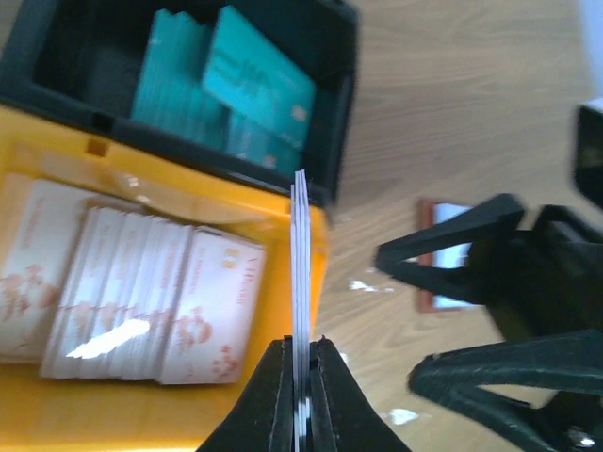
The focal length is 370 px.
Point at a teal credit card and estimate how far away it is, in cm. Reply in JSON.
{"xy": [250, 75], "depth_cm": 22.4}
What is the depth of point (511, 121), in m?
0.426
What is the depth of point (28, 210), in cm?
17.7
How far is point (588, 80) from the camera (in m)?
0.535
